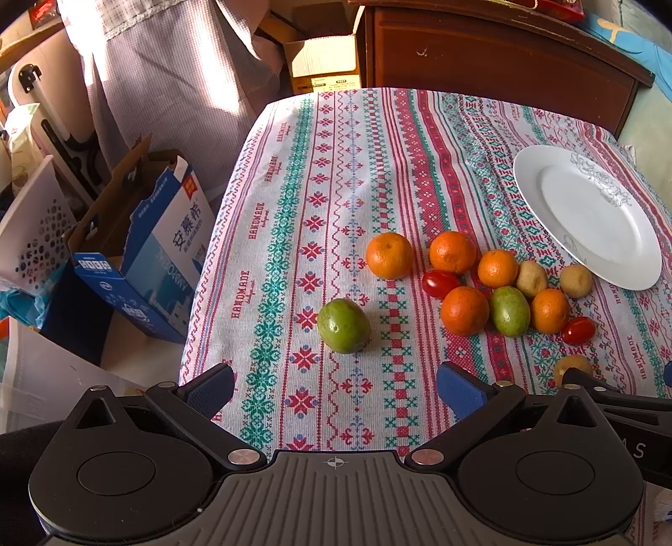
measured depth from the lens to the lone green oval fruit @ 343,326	17.6 centimeters
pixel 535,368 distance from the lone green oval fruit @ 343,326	13.4 centimeters
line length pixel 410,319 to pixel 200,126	49.4 centimeters
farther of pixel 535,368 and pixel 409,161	pixel 409,161
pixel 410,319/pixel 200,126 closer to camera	pixel 410,319
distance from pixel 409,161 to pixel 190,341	25.4 centimeters
